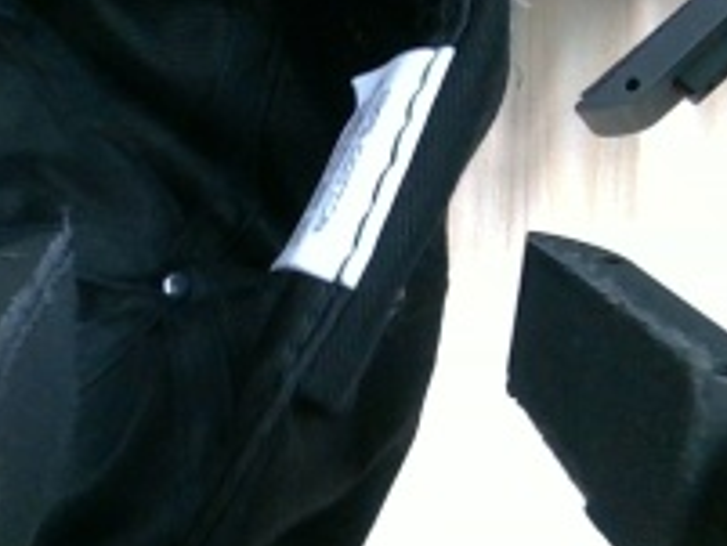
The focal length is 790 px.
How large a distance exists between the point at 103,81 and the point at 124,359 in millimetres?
73

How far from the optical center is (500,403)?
21.1cm

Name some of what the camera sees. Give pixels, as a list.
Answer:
- white label (374,168)

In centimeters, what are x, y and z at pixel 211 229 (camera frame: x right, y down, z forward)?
(-4.0, -1.1, 20.3)

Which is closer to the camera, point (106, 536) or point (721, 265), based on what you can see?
point (106, 536)

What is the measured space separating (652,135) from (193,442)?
0.162 m

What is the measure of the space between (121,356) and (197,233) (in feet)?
0.123

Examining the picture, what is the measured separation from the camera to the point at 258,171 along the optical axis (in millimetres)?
203

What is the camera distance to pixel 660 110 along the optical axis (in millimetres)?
187

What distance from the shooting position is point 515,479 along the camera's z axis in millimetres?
204

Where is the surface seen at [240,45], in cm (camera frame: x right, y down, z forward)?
(-3.1, -5.7, 19.2)

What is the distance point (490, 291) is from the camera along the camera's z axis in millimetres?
222

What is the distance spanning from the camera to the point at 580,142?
244 millimetres

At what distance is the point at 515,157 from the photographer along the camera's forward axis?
23.9cm

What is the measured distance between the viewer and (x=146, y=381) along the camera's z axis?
18.9cm

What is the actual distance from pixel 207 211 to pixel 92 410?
5.9cm

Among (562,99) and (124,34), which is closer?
(124,34)
